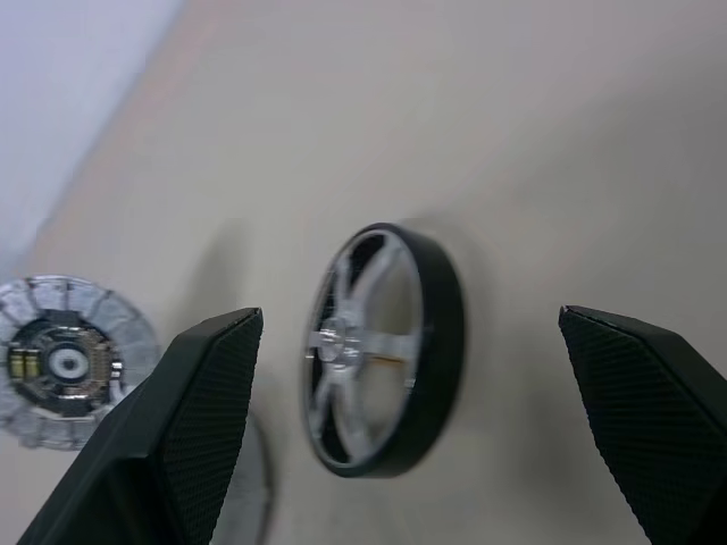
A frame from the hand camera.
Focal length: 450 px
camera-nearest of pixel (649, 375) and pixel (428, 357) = pixel (649, 375)
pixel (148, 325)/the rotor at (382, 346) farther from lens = pixel (148, 325)
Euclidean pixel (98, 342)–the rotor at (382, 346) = 155 mm
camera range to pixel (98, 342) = 219 mm
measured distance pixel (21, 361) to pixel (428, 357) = 206 mm
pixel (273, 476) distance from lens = 193 mm
